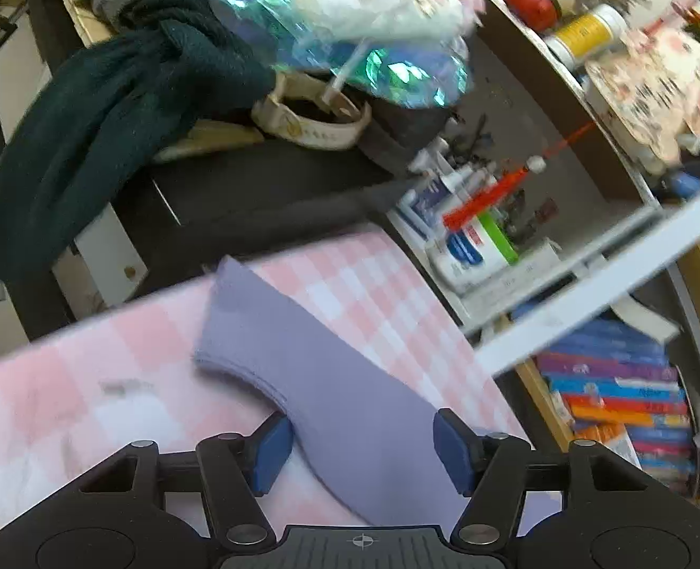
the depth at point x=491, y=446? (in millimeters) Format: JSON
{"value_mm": 94}
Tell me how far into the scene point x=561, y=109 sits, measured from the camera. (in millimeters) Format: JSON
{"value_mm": 491}
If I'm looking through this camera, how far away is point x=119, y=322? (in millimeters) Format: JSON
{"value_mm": 126}
